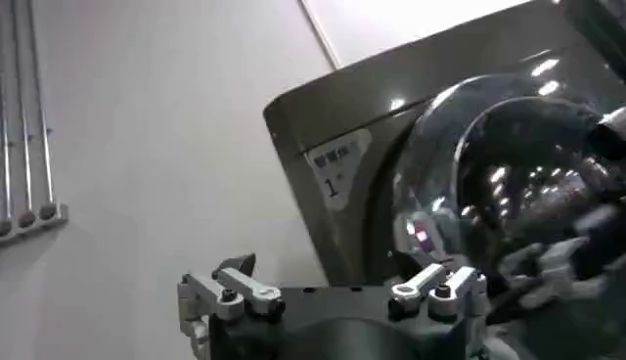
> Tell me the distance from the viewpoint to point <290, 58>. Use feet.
5.2 ft
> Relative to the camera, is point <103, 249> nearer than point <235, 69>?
yes
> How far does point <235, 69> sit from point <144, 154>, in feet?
1.9 ft
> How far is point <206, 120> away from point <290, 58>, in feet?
1.7 ft
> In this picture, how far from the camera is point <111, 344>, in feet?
3.7 ft
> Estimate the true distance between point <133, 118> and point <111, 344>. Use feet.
3.1 ft
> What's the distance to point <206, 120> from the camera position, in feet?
4.8 ft
